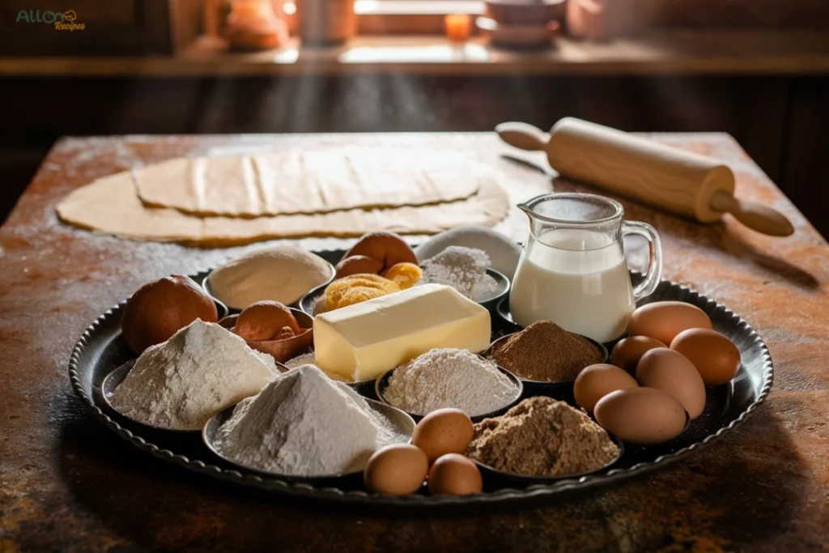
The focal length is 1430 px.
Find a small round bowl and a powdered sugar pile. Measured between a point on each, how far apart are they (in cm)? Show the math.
Small round bowl: at (319, 480), depth: about 87.2 cm
Powdered sugar pile: at (304, 427), depth: about 88.6 cm
Difference across the image: about 3.2 cm
Depth difference = 88.6 - 87.2 = 1.4 cm
Total distance = sqrt(difference across the image^2 + depth difference^2) = sqrt(3.2^2 + 1.4^2) = 3.5 cm
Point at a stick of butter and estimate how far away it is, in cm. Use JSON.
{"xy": [398, 329], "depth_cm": 100.5}
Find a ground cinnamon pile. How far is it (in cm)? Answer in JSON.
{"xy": [542, 440], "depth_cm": 88.7}
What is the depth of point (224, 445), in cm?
90.3
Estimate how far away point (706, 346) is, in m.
0.993
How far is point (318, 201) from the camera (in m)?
1.522
